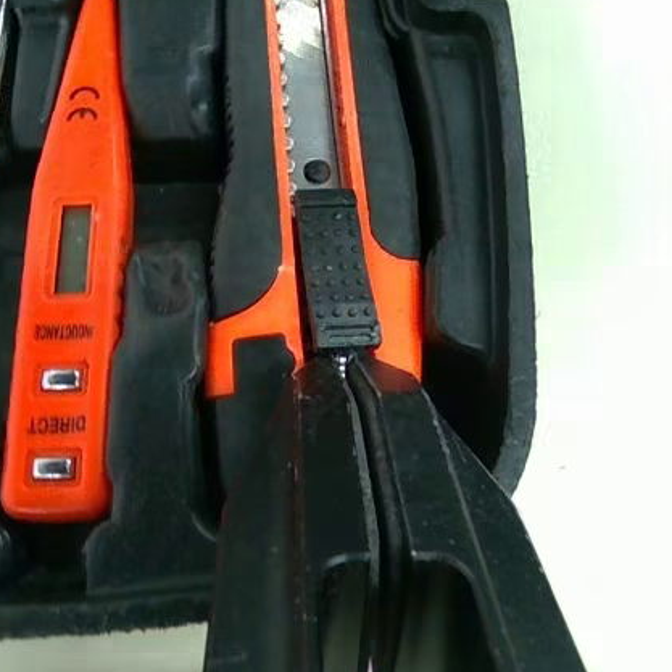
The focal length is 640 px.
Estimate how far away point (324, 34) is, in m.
0.121
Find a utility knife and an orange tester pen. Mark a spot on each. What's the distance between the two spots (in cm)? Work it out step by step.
Utility knife: at (319, 149), depth ≈ 11.5 cm
Orange tester pen: at (66, 277), depth ≈ 10.5 cm
Difference across the image ≈ 4.9 cm
Depth difference = 11.5 − 10.5 = 1.0 cm
Distance = √(difference across the image² + depth difference²) = √(4.9² + 1.0²) = 5.0 cm
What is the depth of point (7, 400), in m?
0.108
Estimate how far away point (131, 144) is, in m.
0.120
